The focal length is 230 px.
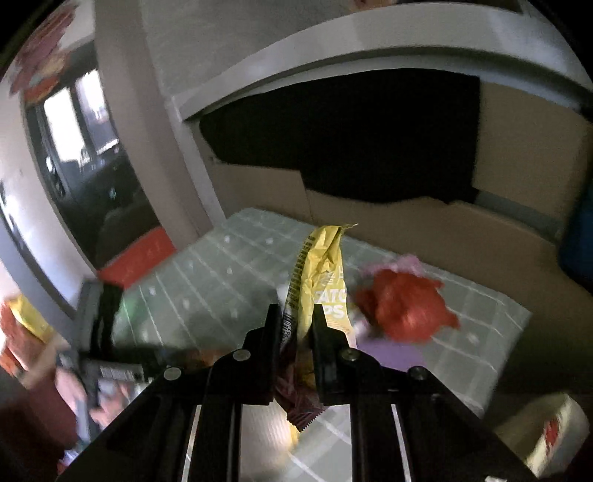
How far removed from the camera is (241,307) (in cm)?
32.4

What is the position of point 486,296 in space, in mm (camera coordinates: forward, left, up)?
(227, -262, -62)

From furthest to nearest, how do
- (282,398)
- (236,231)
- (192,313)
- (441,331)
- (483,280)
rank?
(236,231) > (192,313) > (483,280) > (441,331) > (282,398)

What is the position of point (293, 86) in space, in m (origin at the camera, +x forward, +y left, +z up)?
(0.293, 0.003, 0.262)

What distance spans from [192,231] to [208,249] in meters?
0.431

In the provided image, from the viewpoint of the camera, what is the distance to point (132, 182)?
68.8 centimetres

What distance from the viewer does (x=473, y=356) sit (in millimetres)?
178

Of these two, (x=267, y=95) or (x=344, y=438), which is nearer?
(x=344, y=438)

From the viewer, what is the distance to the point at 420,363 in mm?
176

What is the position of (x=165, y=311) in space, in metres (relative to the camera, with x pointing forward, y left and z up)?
(0.342, 0.226, -0.105)

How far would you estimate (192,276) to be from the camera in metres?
0.402

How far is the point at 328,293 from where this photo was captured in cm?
13.7

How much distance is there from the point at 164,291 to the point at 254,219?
259 mm

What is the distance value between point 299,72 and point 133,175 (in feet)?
2.359

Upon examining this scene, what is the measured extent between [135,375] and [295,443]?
16.2 cm

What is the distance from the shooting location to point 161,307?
350 mm

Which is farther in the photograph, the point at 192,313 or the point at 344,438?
the point at 192,313

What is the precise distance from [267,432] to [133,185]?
91.3cm

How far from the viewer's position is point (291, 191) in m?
0.466

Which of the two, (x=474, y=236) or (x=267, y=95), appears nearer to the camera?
(x=474, y=236)

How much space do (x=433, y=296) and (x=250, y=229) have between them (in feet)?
1.275

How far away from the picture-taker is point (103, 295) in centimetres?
16.9

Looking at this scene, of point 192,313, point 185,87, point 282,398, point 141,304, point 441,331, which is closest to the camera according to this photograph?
point 282,398
